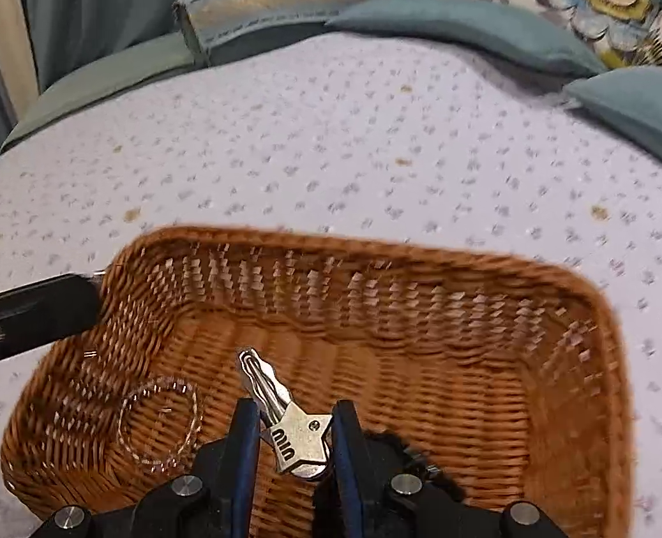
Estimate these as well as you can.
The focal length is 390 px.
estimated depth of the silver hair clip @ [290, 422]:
116 millimetres
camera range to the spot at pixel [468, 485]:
159 millimetres
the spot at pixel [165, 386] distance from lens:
213 millimetres
